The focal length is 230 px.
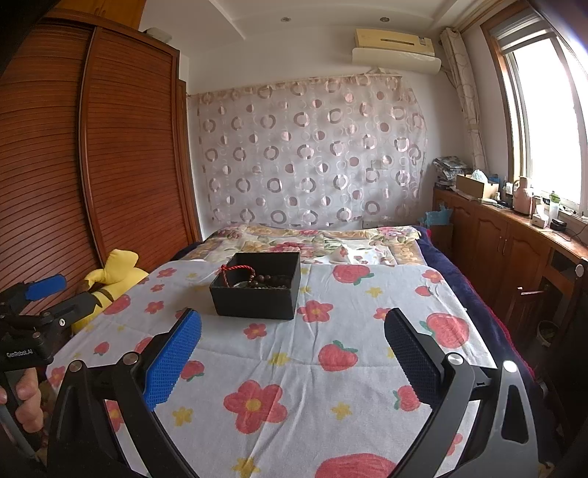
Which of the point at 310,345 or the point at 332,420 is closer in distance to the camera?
the point at 332,420

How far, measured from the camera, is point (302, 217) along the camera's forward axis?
2.256 m

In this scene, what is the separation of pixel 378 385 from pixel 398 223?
84.50 inches

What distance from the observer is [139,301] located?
1.275 ft

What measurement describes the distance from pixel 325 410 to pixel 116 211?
109.8cm

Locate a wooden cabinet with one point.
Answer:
(515, 243)

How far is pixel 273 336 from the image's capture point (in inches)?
11.85

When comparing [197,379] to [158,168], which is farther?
[158,168]

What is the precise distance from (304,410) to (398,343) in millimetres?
165

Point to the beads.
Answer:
[265,281]

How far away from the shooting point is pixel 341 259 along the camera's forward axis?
3.566 ft

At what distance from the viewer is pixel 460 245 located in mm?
1454

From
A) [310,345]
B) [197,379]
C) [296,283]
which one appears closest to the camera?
[197,379]

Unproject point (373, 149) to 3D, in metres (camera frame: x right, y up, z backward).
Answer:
(0.755, 0.927, -1.889)

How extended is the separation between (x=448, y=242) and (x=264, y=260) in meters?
1.805

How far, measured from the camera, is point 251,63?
5.658 feet

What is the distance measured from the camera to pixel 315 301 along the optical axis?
0.373 m

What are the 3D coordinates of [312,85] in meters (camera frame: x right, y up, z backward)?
(0.181, 1.547, -1.743)

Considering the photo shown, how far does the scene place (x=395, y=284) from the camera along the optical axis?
39.1 cm
